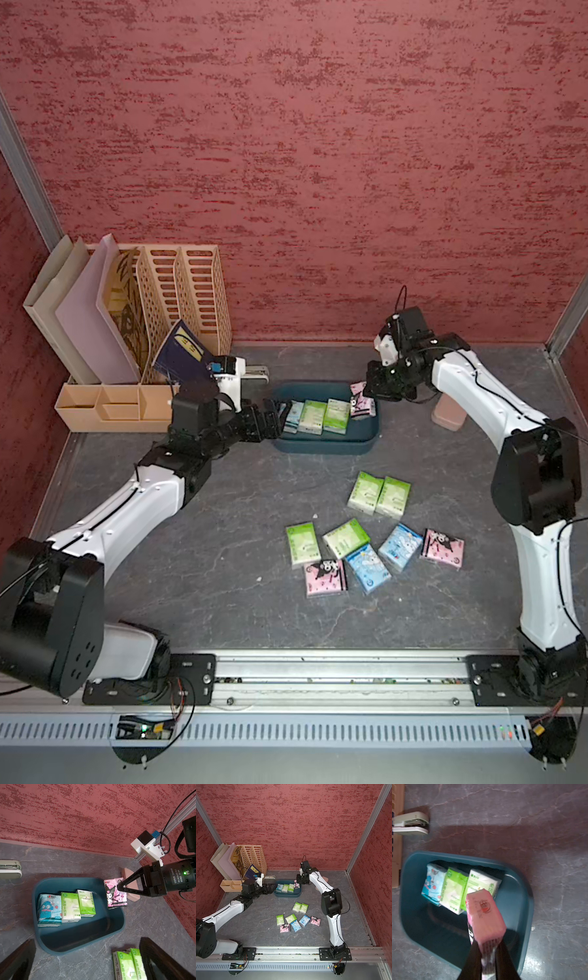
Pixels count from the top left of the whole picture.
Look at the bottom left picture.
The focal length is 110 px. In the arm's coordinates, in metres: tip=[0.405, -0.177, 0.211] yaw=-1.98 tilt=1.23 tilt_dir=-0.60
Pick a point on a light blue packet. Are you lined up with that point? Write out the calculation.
Light blue packet: at (49, 909)
Spot straight below the gripper: (43, 967)
Error right in the picture ≈ -0.021 m, ignoring height (the point only appears right of the landing spot because of the viewpoint)
Error up in the picture ≈ 0.100 m
Picture right, in the arm's axes = (cos(yaw), sin(yaw)) = (cos(-1.98), sin(-1.98)) = (-0.398, -0.917)
Picture up, in the arm's axes = (-sin(yaw), cos(yaw)) = (0.917, -0.398)
Move = error right * picture right + error up * picture up = -0.021 * (-0.398, -0.917) + 0.100 * (0.917, -0.398) = (0.100, -0.021) m
Target = tip + move = (0.405, -0.177) + (0.100, -0.021) = (0.505, -0.198) m
Distance to move = sqrt(0.100^2 + (-0.021)^2) = 0.102 m
Lined up (within 0.02 m)? 0.102 >= 0.02, so no
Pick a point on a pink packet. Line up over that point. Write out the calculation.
Pink packet: at (115, 894)
Spot straight below the gripper: (43, 967)
Error right in the picture ≈ 0.131 m
Error up in the picture ≈ 0.145 m
Picture right, in the arm's axes = (cos(yaw), sin(yaw)) = (cos(-1.98), sin(-1.98)) = (-0.398, -0.917)
Picture up, in the arm's axes = (-sin(yaw), cos(yaw)) = (0.917, -0.398)
Move = error right * picture right + error up * picture up = 0.131 * (-0.398, -0.917) + 0.145 * (0.917, -0.398) = (0.081, -0.178) m
Target = tip + move = (0.405, -0.177) + (0.081, -0.178) = (0.486, -0.355) m
Distance to move = sqrt(0.081^2 + (-0.178)^2) = 0.196 m
Lined up before the move (within 0.02 m)? 0.196 >= 0.02, so no
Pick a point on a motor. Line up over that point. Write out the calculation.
Motor: at (176, 877)
Spot straight below the gripper: (43, 967)
Error right in the picture ≈ 0.181 m
Error up in the picture ≈ 0.121 m
Picture right, in the arm's axes = (cos(yaw), sin(yaw)) = (cos(-1.98), sin(-1.98)) = (-0.398, -0.917)
Picture up, in the arm's axes = (-sin(yaw), cos(yaw)) = (0.917, -0.398)
Move = error right * picture right + error up * picture up = 0.181 * (-0.398, -0.917) + 0.121 * (0.917, -0.398) = (0.039, -0.214) m
Target = tip + move = (0.405, -0.177) + (0.039, -0.214) = (0.444, -0.391) m
Distance to move = sqrt(0.039^2 + (-0.214)^2) = 0.218 m
Lined up before the move (within 0.02 m)? 0.218 >= 0.02, so no
